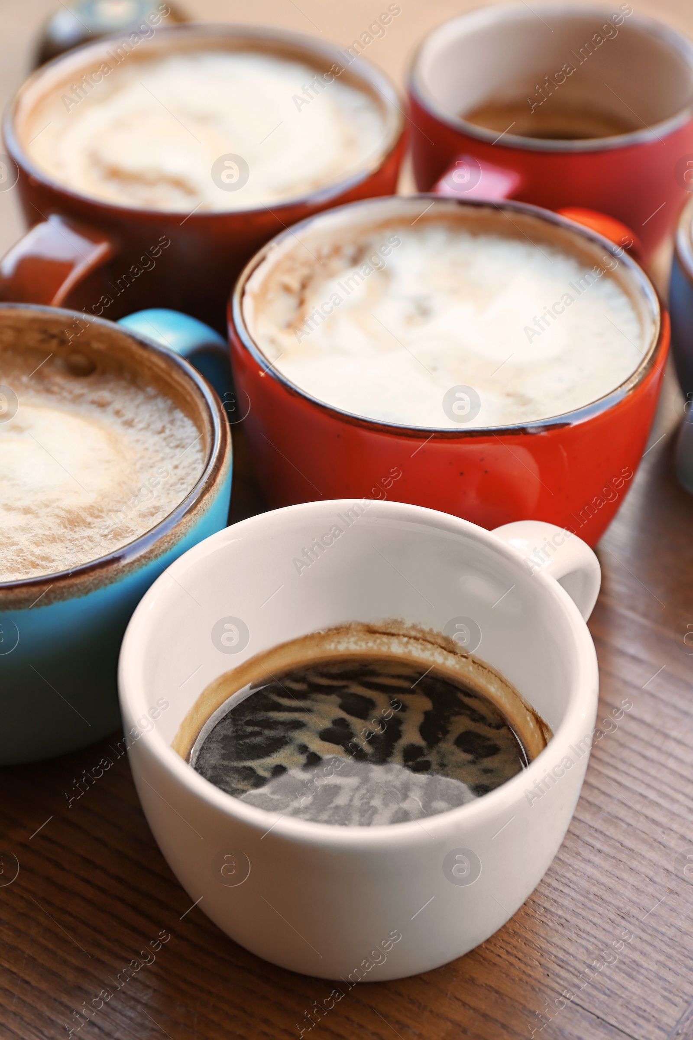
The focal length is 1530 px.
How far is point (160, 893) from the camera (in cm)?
28.8
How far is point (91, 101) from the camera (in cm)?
42.2
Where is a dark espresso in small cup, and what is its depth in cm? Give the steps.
Pixel: (365, 729)
Edge pixels: (178, 739), (545, 726)
Size in the image = sqrt((545 - 178)^2 + (739 - 726)^2) = 367 px
Real size: about 7.0 cm
Depth = focal length * real size / size in the image = 1530 * 7.0 / 367 = 29.2 cm
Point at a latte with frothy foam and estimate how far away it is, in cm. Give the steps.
Pixel: (207, 131)
Edge pixels: (26, 144), (384, 122)
Size in the image = sqrt((384 - 26)^2 + (144 - 122)^2) = 359 px
Real size: about 9.7 cm
Depth = focal length * real size / size in the image = 1530 * 9.7 / 359 = 41.3 cm
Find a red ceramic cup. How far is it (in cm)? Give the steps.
Pixel: (454, 458)
Edge pixels: (248, 414), (650, 417)
Size in the image = sqrt((650 - 248)^2 + (417 - 414)^2) = 402 px
Real size: about 8.3 cm
Depth = focal length * real size / size in the image = 1530 * 8.3 / 402 = 31.6 cm
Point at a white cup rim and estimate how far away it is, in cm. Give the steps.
Pixel: (355, 832)
Edge pixels: (123, 699), (592, 699)
Size in the image = 592 - 123 = 469 px
Real size: about 7.8 cm
Depth = focal length * real size / size in the image = 1530 * 7.8 / 469 = 25.4 cm
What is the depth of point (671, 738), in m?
0.318
